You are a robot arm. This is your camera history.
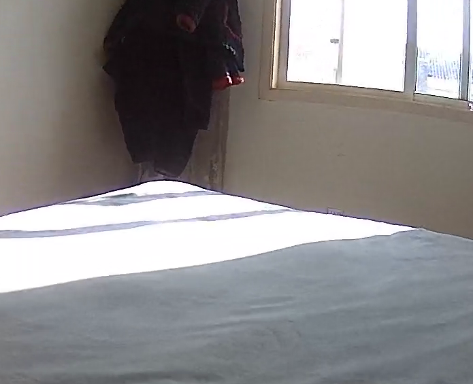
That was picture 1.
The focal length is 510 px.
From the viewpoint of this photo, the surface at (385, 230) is 1.26 metres away.
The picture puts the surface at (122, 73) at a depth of 2.23 metres.
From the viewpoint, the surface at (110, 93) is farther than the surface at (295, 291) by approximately 1.71 metres.
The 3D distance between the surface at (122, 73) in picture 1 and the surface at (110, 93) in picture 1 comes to 0.17 metres.
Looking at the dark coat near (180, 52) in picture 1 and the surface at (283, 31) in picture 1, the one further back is the surface at (283, 31) in picture 1.
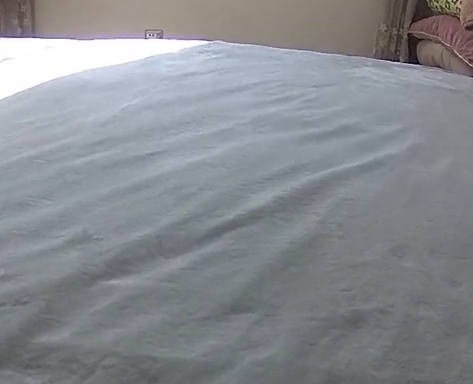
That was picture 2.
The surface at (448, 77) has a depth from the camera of 1.21 metres.
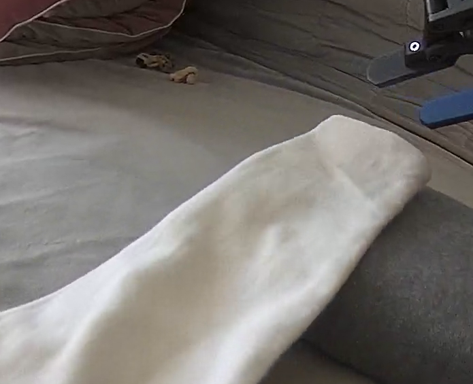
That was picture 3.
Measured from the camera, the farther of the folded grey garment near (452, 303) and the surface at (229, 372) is the folded grey garment near (452, 303).
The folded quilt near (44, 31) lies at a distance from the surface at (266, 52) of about 0.33 metres.
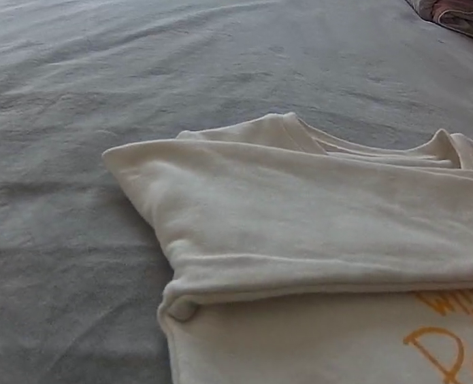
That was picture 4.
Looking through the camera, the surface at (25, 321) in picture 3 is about 0.17 metres away.
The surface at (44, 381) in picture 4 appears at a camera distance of 0.16 metres.
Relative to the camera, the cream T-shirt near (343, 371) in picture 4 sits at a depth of 0.19 metres.
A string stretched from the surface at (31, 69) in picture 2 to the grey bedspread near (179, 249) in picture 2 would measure 0.74 metres.
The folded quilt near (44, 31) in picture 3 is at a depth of 0.69 metres.
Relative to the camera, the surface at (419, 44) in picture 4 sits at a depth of 0.67 metres.
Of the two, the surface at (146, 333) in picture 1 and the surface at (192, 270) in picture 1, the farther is the surface at (192, 270) in picture 1.
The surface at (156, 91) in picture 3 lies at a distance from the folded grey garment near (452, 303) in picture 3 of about 0.46 metres.
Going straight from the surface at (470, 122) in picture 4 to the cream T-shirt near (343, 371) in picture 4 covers 0.37 metres.
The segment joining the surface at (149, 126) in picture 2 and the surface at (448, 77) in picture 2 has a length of 0.90 metres.
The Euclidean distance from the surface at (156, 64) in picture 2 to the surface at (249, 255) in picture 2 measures 0.70 metres.
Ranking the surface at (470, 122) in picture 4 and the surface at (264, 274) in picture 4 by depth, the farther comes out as the surface at (470, 122) in picture 4.
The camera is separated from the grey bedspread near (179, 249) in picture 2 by 0.37 metres.
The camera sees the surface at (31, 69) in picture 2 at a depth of 0.94 metres.
